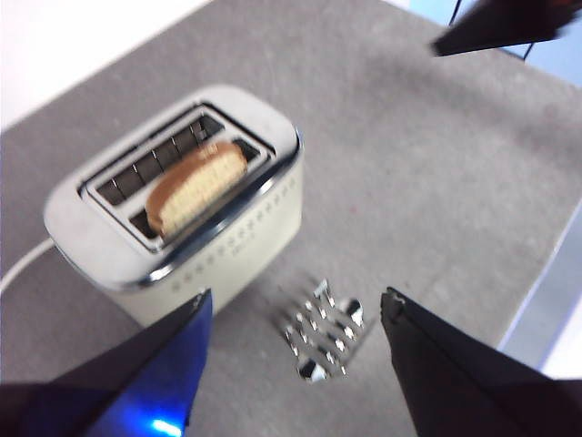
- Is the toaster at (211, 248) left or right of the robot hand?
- left
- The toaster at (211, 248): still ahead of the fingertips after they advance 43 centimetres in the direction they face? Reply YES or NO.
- NO
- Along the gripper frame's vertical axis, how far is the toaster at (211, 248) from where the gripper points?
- down by 9.1 centimetres
